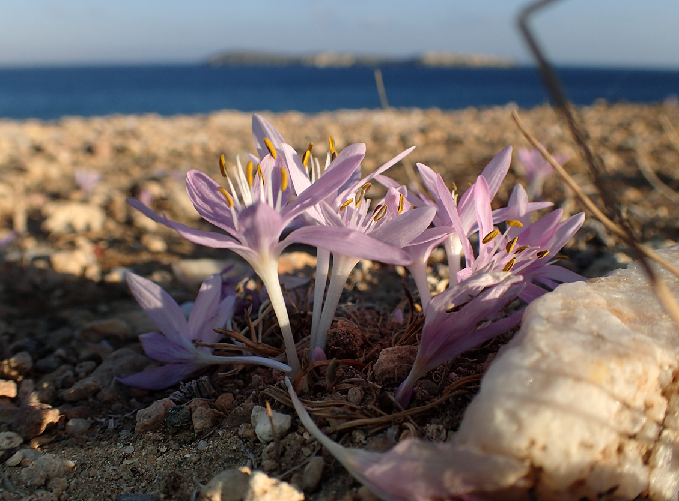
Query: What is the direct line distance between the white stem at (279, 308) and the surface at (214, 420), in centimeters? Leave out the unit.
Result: 3.4
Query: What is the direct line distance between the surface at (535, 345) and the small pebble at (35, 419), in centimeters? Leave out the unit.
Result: 12.3
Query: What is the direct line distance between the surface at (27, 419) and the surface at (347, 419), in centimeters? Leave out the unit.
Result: 8.3
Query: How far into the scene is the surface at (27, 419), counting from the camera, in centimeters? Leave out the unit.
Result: 18.3
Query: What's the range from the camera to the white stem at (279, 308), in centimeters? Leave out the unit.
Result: 16.5
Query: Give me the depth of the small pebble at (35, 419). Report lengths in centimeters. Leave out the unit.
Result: 18.2
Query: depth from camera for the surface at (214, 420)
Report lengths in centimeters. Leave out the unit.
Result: 17.6
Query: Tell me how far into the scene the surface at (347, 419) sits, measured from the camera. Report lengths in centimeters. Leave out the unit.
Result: 15.9
